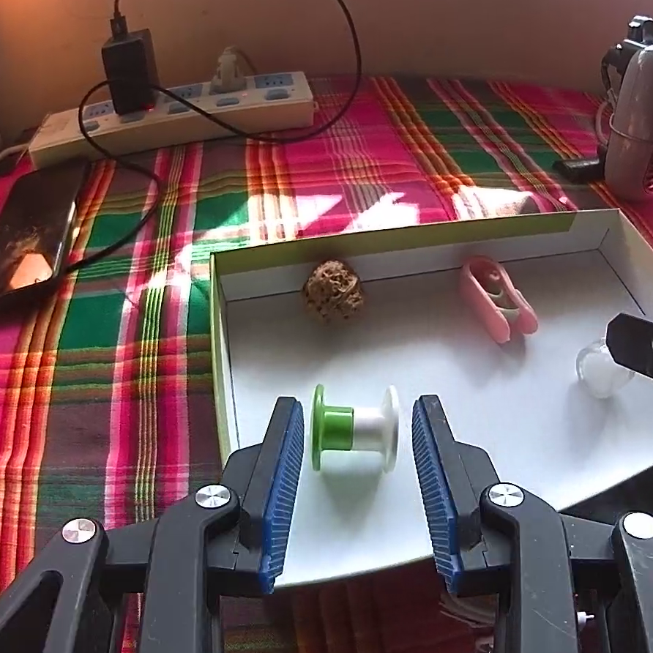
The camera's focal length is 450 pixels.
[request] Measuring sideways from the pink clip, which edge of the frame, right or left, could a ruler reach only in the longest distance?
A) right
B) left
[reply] B)
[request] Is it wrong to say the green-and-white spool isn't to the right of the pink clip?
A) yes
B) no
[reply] B)
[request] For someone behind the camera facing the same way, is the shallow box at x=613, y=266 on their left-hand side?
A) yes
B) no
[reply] B)
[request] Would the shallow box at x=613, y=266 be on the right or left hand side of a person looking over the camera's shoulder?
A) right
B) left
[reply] A)
